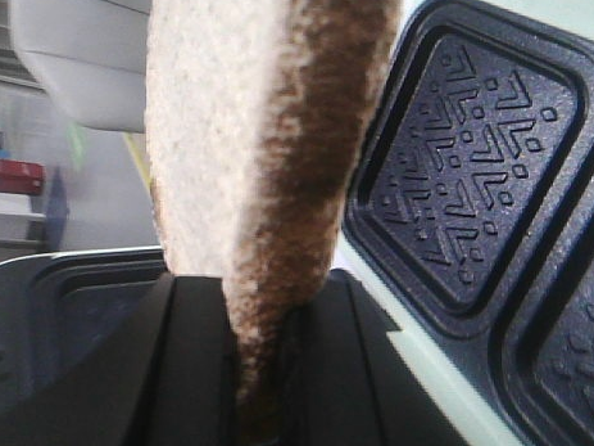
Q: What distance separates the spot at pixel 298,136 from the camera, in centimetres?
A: The camera is 8.4cm from the spot at pixel 298,136.
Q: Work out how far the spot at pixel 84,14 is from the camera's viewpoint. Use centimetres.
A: Somewhere near 121.4cm.
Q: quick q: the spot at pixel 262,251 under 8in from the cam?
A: yes
